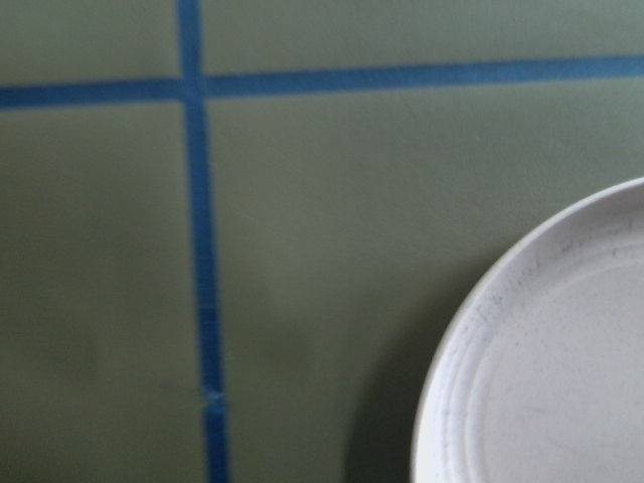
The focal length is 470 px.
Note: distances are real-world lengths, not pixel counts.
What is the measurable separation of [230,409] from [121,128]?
0.129 meters

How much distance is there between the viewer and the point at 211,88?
0.198m

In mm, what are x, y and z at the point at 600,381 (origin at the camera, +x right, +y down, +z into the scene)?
(124, 61, 208)

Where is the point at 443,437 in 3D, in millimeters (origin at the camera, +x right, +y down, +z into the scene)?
(51, 81, 196)

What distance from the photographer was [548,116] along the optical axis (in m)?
0.207

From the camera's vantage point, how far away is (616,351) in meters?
0.208

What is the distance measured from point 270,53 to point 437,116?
0.077 m

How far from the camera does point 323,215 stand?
0.669 ft

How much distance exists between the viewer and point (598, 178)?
8.28 inches

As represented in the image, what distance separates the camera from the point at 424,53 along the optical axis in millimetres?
202

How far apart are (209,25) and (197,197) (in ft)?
0.237

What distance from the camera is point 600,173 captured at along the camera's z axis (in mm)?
210

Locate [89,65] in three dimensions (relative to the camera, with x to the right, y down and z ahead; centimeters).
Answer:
(-9.7, -7.4, 19.4)

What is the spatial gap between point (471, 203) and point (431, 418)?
93mm

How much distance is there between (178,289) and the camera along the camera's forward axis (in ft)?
0.661

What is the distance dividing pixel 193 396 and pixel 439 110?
0.541 ft

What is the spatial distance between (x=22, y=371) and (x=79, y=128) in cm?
10.7

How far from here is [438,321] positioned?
209 millimetres
